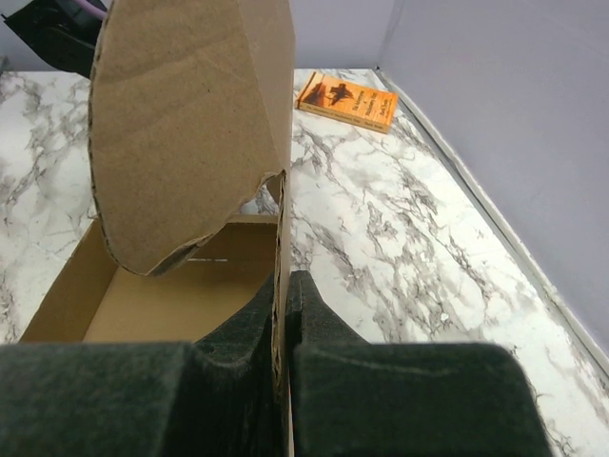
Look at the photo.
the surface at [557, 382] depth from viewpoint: 39.9 centimeters.
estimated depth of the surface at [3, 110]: 57.6 centimeters.
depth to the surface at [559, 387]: 39.6 centimeters.
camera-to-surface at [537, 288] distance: 48.2 centimeters.
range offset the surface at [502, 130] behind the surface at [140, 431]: 52.7 centimeters.
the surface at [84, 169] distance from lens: 51.6 centimeters.
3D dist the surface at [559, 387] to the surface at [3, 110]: 84.2 centimeters.
